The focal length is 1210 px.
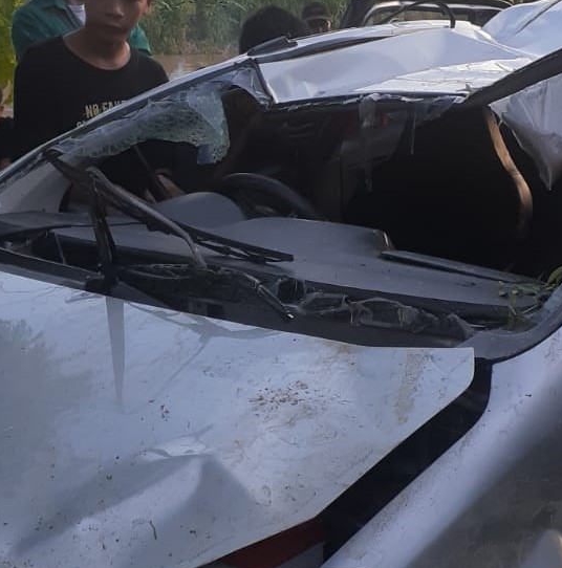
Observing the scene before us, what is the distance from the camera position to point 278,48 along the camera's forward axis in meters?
3.37

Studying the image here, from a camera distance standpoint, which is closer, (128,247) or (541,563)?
(541,563)

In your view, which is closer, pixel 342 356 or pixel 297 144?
pixel 342 356

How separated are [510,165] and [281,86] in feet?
2.26

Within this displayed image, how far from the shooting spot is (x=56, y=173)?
3.10 metres

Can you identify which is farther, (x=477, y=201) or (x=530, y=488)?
(x=477, y=201)

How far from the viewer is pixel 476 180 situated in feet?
9.47

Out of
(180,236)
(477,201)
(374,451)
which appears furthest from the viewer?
(477,201)

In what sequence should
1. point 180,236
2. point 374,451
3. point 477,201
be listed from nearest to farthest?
1. point 374,451
2. point 180,236
3. point 477,201

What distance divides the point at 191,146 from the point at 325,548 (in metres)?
1.73

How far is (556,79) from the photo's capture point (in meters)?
2.80

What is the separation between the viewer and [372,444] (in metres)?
1.72

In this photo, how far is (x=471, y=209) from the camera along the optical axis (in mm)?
2909

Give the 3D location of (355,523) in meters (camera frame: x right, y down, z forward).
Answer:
(0.11, 0.36, 1.78)

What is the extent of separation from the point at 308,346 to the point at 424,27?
1.67 m

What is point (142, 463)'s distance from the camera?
1.73 m

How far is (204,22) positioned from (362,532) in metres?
27.0

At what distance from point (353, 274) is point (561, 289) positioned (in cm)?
49

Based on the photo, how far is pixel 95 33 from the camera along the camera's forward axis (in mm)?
4157

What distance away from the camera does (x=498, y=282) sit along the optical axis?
2.32 m

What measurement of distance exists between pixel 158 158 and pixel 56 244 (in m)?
0.67

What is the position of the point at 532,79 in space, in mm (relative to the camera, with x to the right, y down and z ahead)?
(528, -428, 2599)

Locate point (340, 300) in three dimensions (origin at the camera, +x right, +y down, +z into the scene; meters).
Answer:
(0.11, 0.03, 2.17)
